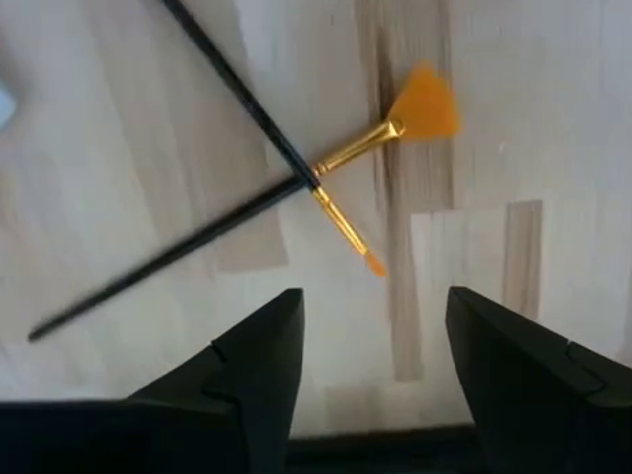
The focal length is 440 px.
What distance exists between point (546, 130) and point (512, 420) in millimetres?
92

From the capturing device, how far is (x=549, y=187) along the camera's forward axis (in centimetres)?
13.7

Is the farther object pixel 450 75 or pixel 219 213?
pixel 219 213

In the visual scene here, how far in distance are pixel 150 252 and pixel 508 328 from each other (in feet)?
0.40

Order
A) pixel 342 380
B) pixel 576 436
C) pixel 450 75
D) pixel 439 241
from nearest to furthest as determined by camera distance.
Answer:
pixel 576 436
pixel 450 75
pixel 439 241
pixel 342 380

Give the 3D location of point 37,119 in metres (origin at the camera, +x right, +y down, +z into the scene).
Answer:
(-0.087, -0.037, 0.144)

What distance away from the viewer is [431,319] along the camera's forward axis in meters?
0.16

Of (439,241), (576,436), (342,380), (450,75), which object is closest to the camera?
(576,436)

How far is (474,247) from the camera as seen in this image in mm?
147

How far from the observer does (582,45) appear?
0.396ft

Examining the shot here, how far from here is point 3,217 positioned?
0.16 meters

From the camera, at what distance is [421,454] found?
17.8cm

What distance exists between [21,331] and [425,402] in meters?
0.16

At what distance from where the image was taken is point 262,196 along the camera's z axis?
0.15 metres

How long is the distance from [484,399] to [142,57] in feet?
0.42

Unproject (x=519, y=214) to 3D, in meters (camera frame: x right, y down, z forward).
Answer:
(0.067, -0.007, 0.141)

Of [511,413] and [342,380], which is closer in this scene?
[511,413]

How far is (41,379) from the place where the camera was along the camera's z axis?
18.6cm

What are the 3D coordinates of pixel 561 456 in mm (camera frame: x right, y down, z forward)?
(36, 32, 62)

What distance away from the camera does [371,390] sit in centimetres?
17.5

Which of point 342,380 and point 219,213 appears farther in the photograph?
point 342,380

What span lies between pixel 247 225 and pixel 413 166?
5.8 cm

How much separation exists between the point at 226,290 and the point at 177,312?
22 mm
